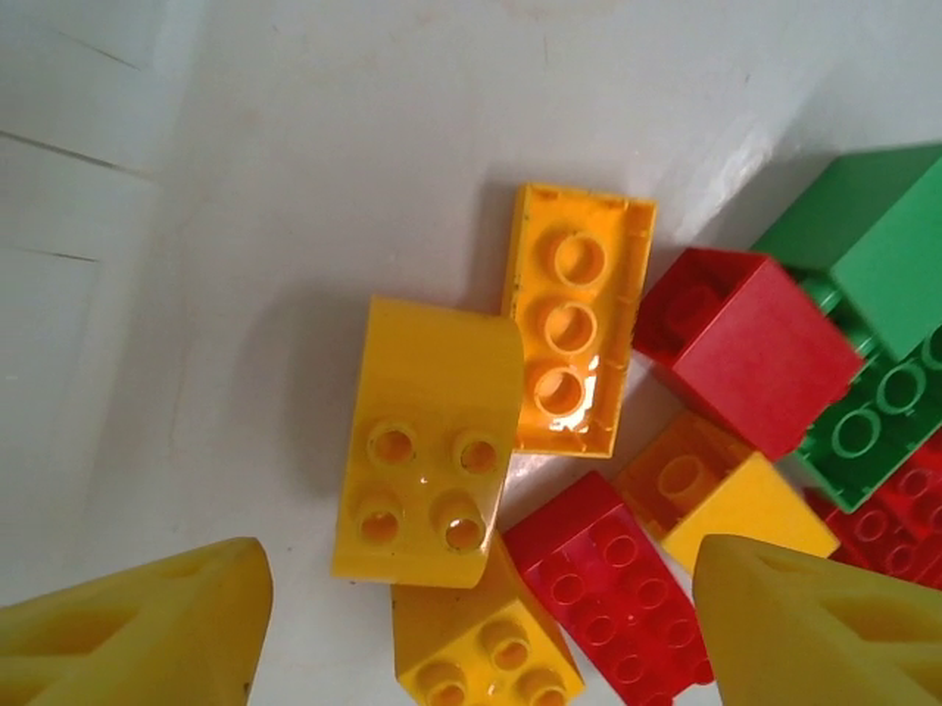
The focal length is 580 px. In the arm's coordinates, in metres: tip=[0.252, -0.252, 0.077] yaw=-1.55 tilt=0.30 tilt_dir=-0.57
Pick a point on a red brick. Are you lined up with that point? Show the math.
Red brick: pixel (611, 577)
Going straight down, the gripper lands at: (464, 515)
Offset right in the image ≈ 0.040 m
Offset up in the image ≈ -0.033 m
Image right, in the arm's axes = (cos(yaw), sin(yaw)) = (cos(-1.55), sin(-1.55)) = (0.021, -1.000)
Image up, in the arm's axes = (-sin(yaw), cos(yaw)) = (1.000, 0.021)
Move = offset right × image right + offset up × image up = 0.040 × (0.021, -1.000) + (-0.033) × (1.000, 0.021) = (-0.032, -0.041) m
Goal = tip + move = (0.252, -0.252) + (-0.032, -0.041) = (0.220, -0.293) m
Distance to move = √((-0.032)² + (-0.041)²) = 0.052 m
Lined up (within 0.02 m)? 0.052 ≥ 0.02, so no
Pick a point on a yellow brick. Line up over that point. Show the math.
Yellow brick: pixel (427, 441)
Going straight down, the gripper lands at: (464, 515)
Offset right in the image ≈ -0.007 m
Offset up in the image ≈ 0.014 m
Image right, in the arm's axes = (cos(yaw), sin(yaw)) = (cos(-1.55), sin(-1.55)) = (0.021, -1.000)
Image up, in the arm's axes = (-sin(yaw), cos(yaw)) = (1.000, 0.021)
Move = offset right × image right + offset up × image up = -0.007 × (0.021, -1.000) + 0.014 × (1.000, 0.021) = (0.014, 0.007) m
Goal = tip + move = (0.252, -0.252) + (0.014, 0.007) = (0.266, -0.245) m
Distance to move = √(0.014² + 0.007²) = 0.016 m
Lined up before the move (within 0.02 m)? 0.016 < 0.02, so yes
